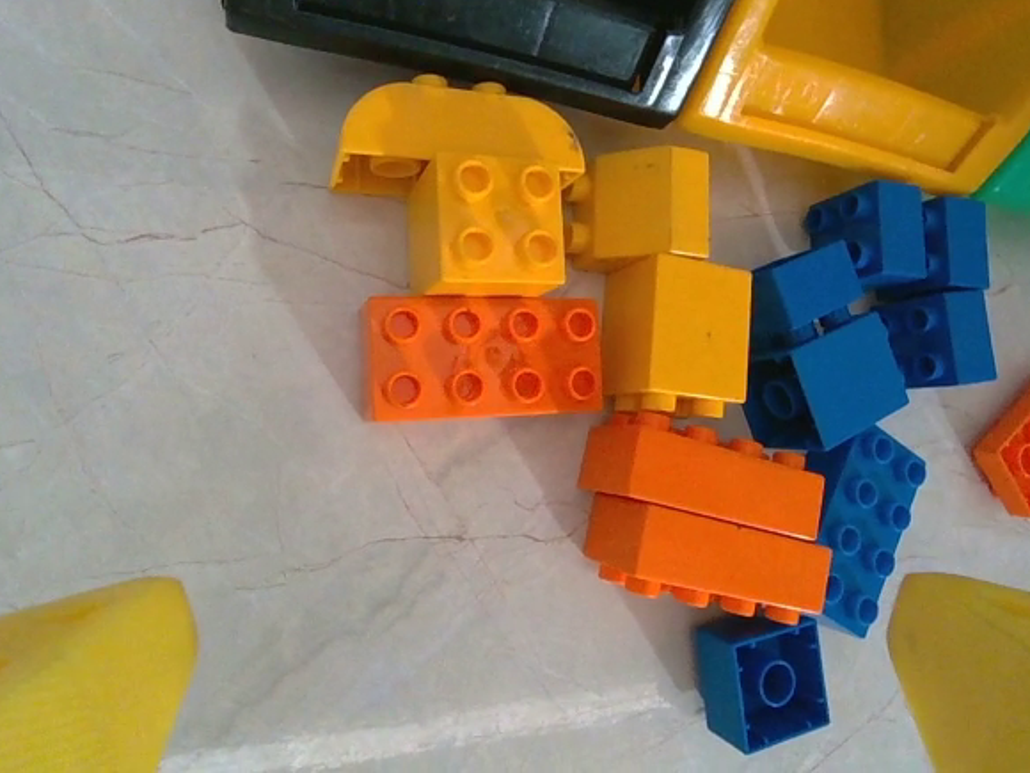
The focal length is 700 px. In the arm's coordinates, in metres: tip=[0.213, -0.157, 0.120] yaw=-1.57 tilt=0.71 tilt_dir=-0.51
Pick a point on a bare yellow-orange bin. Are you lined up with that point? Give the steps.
Bare yellow-orange bin: pixel (890, 48)
Spot straight below the gripper: (386, 534)
Offset right in the picture: about 0.185 m
Offset up in the picture: about 0.176 m
Picture right, in the arm's axes = (cos(yaw), sin(yaw)) = (cos(-1.57), sin(-1.57)) = (0.001, -1.000)
Picture up, in the arm's axes = (-sin(yaw), cos(yaw)) = (1.000, 0.001)
Move = offset right * picture right + offset up * picture up = 0.185 * (0.001, -1.000) + 0.176 * (1.000, 0.001) = (0.176, -0.185) m
Goal = tip + move = (0.213, -0.157) + (0.176, -0.185) = (0.389, -0.342) m
Length of the move = sqrt(0.176^2 + (-0.185)^2) = 0.255 m
Lined up (within 0.02 m)? 0.255 >= 0.02, so no
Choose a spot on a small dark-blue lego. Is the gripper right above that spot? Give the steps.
Small dark-blue lego: pixel (760, 667)
Spot straight below the gripper: (386, 534)
Offset right in the picture: about 0.105 m
Offset up in the picture: about -0.040 m
Picture right, in the arm's axes = (cos(yaw), sin(yaw)) = (cos(-1.57), sin(-1.57)) = (0.001, -1.000)
Picture up, in the arm's axes = (-sin(yaw), cos(yaw)) = (1.000, 0.001)
Move = offset right * picture right + offset up * picture up = 0.105 * (0.001, -1.000) + (-0.040) * (1.000, 0.001) = (-0.040, -0.105) m
Goal = tip + move = (0.213, -0.157) + (-0.040, -0.105) = (0.173, -0.262) m
Length of the move = sqrt((-0.040)^2 + (-0.105)^2) = 0.112 m
Lined up (within 0.02 m)? 0.112 >= 0.02, so no
